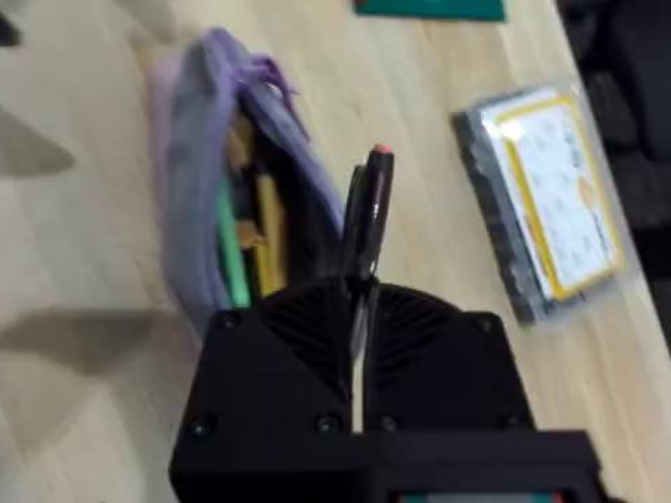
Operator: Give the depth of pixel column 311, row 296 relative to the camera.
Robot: 17.3 centimetres
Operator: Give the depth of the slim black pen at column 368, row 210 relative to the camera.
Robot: 18.0 centimetres
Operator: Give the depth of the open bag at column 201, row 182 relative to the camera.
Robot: 25.4 centimetres
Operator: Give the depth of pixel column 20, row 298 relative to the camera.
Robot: 29.9 centimetres
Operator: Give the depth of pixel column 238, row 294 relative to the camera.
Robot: 31.1 centimetres
